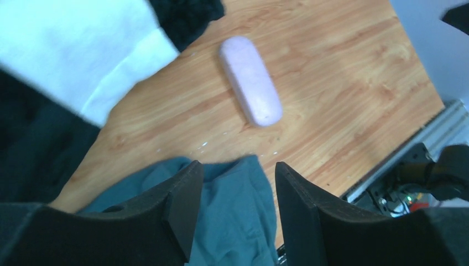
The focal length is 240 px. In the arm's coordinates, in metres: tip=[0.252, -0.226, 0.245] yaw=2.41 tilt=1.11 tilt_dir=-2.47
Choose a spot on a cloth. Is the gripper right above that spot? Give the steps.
Cloth: pixel (236, 219)
Spot straight below the gripper: (190, 177)
Error right in the picture: about 0.070 m
Error up in the picture: about -0.060 m
Picture right, in the arm's axes = (cos(yaw), sin(yaw)) = (cos(2.41), sin(2.41)) = (-0.744, 0.668)
Picture up, in the arm's axes = (-sin(yaw), cos(yaw)) = (-0.668, -0.744)
Move = error right * picture right + error up * picture up = 0.070 * (-0.744, 0.668) + (-0.060) * (-0.668, -0.744) = (-0.012, 0.091) m
Target = tip + move = (0.252, -0.226) + (-0.012, 0.091) = (0.240, -0.135) m
Distance to move = sqrt((-0.012)^2 + 0.091^2) = 0.092 m
Lined up (within 0.02 m)? 0.092 >= 0.02, so no
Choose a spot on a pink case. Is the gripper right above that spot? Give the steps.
Pink case: pixel (251, 82)
Spot straight below the gripper: (190, 177)
Error right in the picture: about 0.082 m
Error up in the picture: about 0.150 m
Picture right, in the arm's axes = (cos(yaw), sin(yaw)) = (cos(2.41), sin(2.41)) = (-0.744, 0.668)
Picture up, in the arm's axes = (-sin(yaw), cos(yaw)) = (-0.668, -0.744)
Move = error right * picture right + error up * picture up = 0.082 * (-0.744, 0.668) + 0.150 * (-0.668, -0.744) = (-0.161, -0.057) m
Target = tip + move = (0.252, -0.226) + (-0.161, -0.057) = (0.091, -0.283) m
Distance to move = sqrt((-0.161)^2 + (-0.057)^2) = 0.171 m
Lined up (within 0.02 m)? 0.171 >= 0.02, so no
